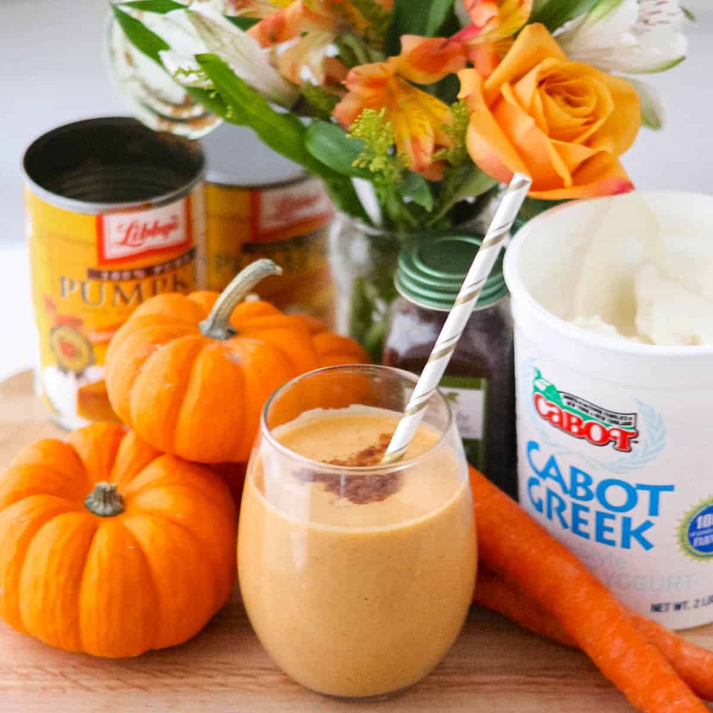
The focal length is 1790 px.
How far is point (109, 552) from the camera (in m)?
0.655
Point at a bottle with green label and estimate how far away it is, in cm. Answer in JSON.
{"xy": [473, 353], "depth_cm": 70.8}
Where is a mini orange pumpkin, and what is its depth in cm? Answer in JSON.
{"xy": [210, 366], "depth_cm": 69.3}
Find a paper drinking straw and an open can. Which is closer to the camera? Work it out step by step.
Paper drinking straw: at (458, 316), depth ~ 62.5 cm
Open can: at (104, 245), depth ~ 75.2 cm
Compare the depths: 62.5 < 75.2
Answer: paper drinking straw
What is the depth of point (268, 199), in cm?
81.2
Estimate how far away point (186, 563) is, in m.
0.662
